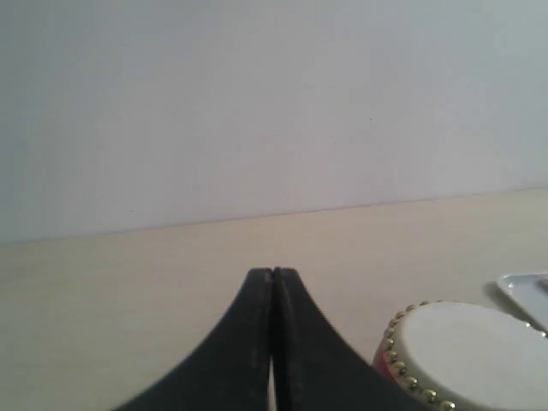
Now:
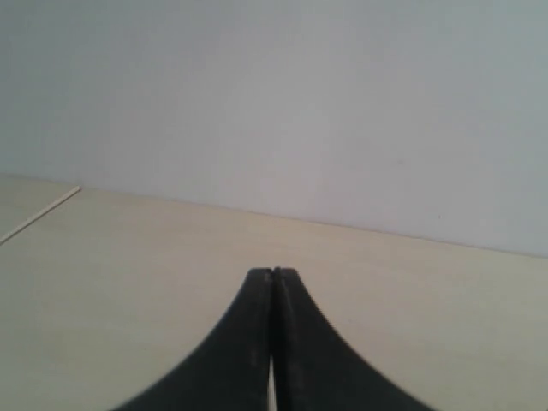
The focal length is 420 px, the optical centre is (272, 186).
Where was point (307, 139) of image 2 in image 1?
[139, 148]
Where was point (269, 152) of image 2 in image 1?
[101, 169]
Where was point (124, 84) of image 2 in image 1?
out of view
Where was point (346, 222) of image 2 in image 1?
[201, 220]
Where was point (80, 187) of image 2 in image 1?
out of view
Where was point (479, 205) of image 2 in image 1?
[315, 174]
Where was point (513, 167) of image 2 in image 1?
[333, 135]
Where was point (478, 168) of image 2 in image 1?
[305, 142]
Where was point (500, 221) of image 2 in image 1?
[335, 184]
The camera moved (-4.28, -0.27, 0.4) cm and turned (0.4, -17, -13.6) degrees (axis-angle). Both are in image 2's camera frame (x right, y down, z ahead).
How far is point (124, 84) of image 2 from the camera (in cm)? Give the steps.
Same point in image 1: out of view, so can't triangulate
Depth by eye ≈ 63.3 cm
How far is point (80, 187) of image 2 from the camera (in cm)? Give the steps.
Same point in image 1: out of view, so can't triangulate
Depth by eye ≈ 71.1 cm
